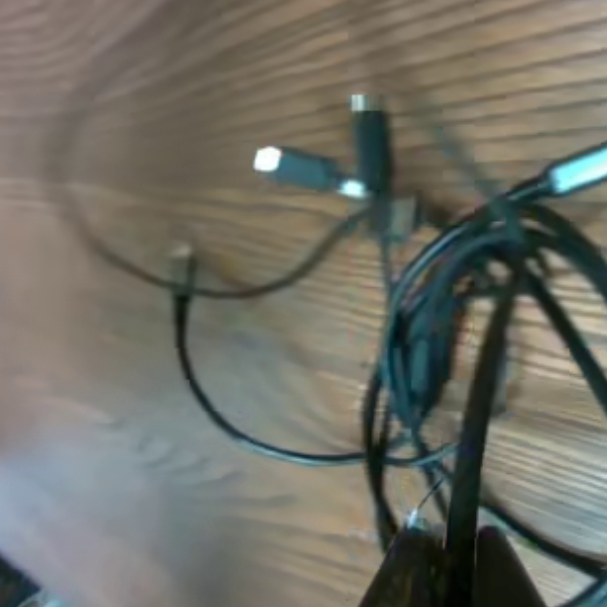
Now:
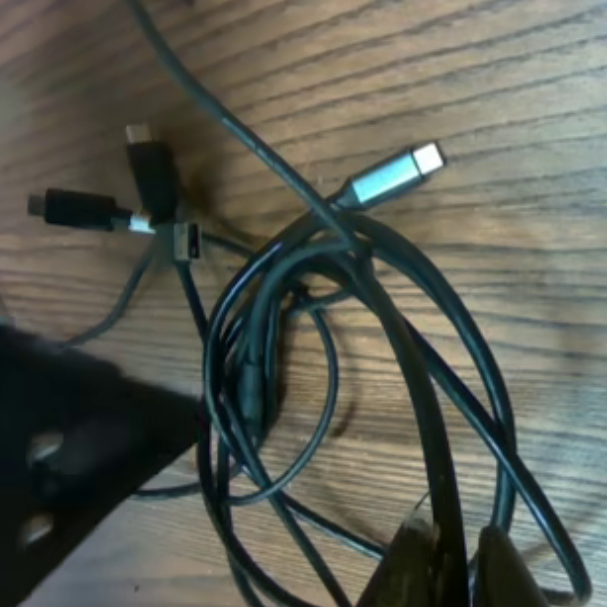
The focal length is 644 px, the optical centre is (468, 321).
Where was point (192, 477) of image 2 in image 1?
[365, 443]
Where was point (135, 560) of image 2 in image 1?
[291, 508]
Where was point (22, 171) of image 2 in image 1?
[263, 131]
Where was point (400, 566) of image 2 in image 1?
on the gripper
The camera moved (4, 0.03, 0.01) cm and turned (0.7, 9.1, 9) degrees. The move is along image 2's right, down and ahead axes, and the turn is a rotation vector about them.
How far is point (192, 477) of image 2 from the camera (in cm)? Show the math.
Same point in image 1: (365, 443)
Lens distortion: small
Without the rotation = (365, 443) rotated by (-0.7, -9.1, -9) degrees = (279, 479)
Disparity in x = 279 - 192 = 87 px
Pixels from centre = 279 - 468 = -189 px
Depth = (focal length * move right - pixels from centre * move ahead) / disparity = (644 * 4 - (-189) * 0.01) / 87 = (2576 - (-1.89)) / 87 = 2577.89 / 87 = 29.6 cm
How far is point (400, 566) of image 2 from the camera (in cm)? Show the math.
Same point in image 1: it moves with the camera, so can't triangulate
Depth ~ 7.6 cm
